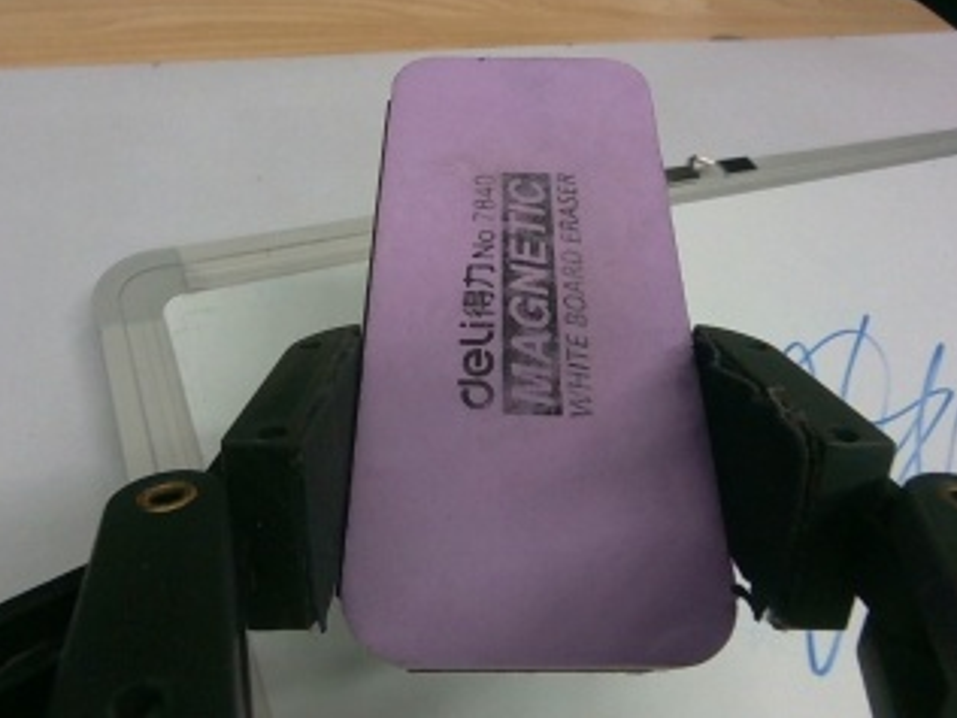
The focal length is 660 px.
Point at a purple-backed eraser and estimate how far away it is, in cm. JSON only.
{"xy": [537, 558], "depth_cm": 8.3}
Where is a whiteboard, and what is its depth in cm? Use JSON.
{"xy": [910, 271], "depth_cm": 27.0}
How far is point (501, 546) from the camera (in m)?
0.084
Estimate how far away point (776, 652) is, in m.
0.165
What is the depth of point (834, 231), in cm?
27.4
